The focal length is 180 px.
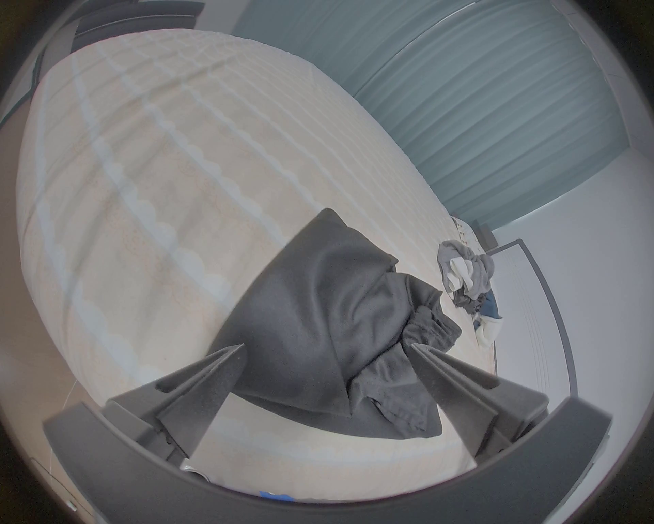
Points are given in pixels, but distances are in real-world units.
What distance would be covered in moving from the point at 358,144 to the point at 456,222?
43.67 inches

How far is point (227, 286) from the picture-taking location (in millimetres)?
120

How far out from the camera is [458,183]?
48.05 inches

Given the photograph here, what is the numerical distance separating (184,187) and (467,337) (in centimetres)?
73.5

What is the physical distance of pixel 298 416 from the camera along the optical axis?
10.8 cm

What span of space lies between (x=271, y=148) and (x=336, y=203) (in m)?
0.12

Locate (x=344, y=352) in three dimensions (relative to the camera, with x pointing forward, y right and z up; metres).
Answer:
(0.139, 0.016, -0.076)

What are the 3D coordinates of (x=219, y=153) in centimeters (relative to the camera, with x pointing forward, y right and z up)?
(15.5, -11.5, 11.7)

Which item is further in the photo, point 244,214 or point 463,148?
point 463,148

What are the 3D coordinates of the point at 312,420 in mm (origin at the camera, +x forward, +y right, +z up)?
(112, -11, -127)

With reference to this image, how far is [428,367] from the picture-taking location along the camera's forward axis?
0.07m

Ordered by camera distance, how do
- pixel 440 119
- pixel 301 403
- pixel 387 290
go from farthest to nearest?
pixel 440 119 → pixel 387 290 → pixel 301 403

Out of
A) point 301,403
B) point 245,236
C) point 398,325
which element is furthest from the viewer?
point 398,325

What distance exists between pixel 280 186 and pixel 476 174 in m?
1.71

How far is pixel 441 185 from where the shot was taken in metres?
1.31

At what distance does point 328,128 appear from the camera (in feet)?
1.17

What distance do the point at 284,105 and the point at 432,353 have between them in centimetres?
43.8

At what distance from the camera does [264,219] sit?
16.3 cm

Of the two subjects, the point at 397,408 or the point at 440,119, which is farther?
the point at 440,119

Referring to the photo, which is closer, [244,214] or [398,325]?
[244,214]

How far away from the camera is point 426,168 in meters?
1.27

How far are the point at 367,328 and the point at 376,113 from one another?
1.64 meters

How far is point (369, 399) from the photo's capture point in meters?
0.14
